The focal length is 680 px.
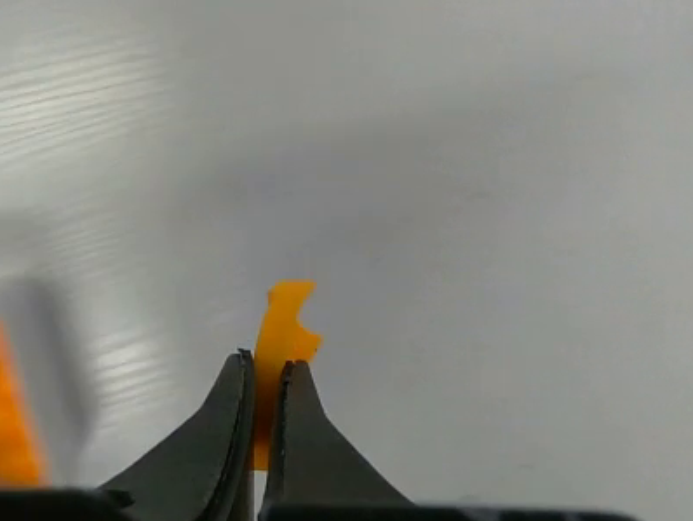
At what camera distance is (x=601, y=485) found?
0.39 metres

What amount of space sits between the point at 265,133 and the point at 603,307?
198 mm

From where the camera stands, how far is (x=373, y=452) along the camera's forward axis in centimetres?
34.7

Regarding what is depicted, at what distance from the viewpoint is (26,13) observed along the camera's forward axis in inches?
10.79

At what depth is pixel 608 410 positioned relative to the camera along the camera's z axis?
377 mm

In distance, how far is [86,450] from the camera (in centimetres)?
30.8

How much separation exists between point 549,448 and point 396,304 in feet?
0.40

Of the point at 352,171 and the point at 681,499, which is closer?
the point at 352,171

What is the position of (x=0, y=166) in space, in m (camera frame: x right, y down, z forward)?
(-0.147, -0.040, 0.281)

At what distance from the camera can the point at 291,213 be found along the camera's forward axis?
12.42 inches

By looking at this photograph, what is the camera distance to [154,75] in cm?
29.1

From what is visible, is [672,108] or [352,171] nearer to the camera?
[352,171]

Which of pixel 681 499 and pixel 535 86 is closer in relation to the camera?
pixel 535 86

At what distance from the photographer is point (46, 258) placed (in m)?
0.29

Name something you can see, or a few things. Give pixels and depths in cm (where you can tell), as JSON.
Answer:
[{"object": "tray wall", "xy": [56, 373], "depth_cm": 29.8}, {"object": "small orange lego", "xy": [286, 321]}]

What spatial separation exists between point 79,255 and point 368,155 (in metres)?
0.14

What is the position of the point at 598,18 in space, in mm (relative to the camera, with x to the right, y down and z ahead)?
(119, -115, 337)

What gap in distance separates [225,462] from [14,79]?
0.814 ft
